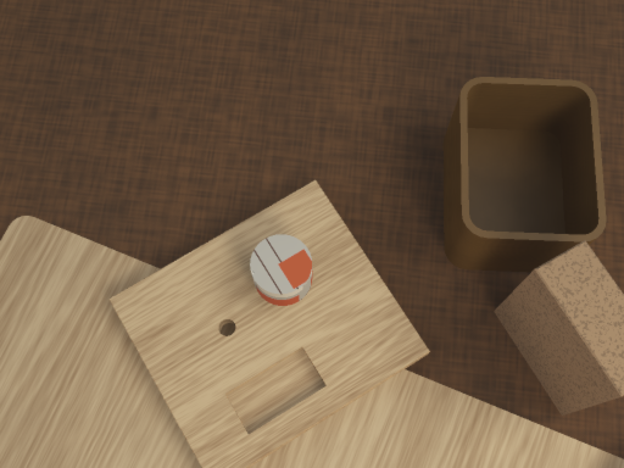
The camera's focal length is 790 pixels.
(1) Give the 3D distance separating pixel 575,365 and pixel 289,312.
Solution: about 157mm
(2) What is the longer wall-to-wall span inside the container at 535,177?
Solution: about 88mm
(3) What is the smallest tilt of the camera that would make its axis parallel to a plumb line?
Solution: about 18°
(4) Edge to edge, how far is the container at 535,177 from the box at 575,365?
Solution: about 9mm
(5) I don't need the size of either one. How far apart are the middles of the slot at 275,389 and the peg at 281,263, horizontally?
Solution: about 65mm
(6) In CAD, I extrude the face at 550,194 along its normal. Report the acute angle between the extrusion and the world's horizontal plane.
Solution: about 90°
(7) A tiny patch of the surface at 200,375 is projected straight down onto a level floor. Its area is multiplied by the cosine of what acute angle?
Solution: about 0°
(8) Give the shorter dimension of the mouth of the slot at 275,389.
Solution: about 26mm
